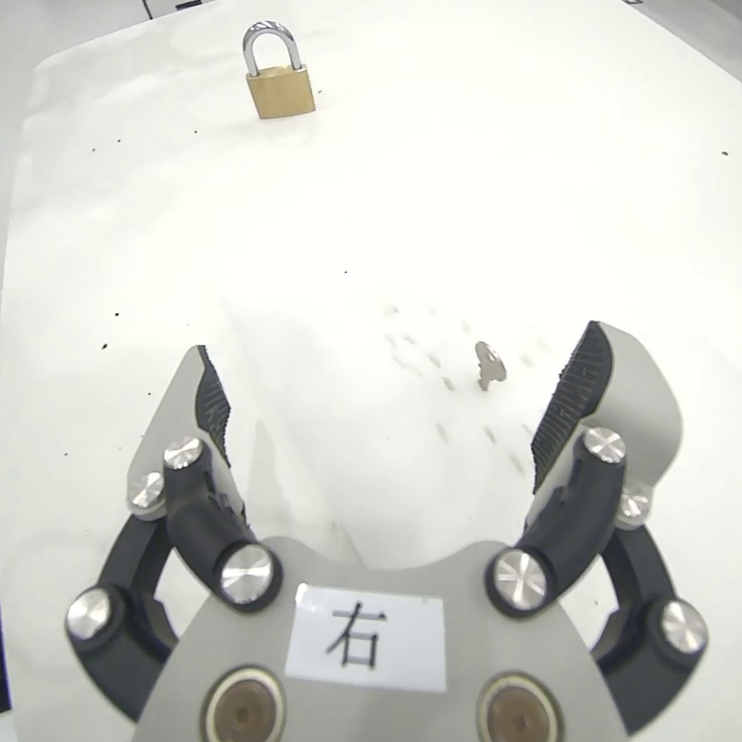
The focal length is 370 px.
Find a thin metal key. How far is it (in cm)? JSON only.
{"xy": [490, 368], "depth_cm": 18.2}
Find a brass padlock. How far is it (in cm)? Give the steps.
Position in the image: (281, 90)
Endpoints: (247, 75), (302, 63)
Span in the image = √((302 − 247)² + (75 − 63)²) = 56 px
Physical span ≈ 4.2 cm
Distance from the camera = focal length × physical span ÷ span in the image = 370 × 4.2 ÷ 56 = 27.8 cm
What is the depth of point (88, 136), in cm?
30.7
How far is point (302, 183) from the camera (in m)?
0.253
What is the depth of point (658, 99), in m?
0.272
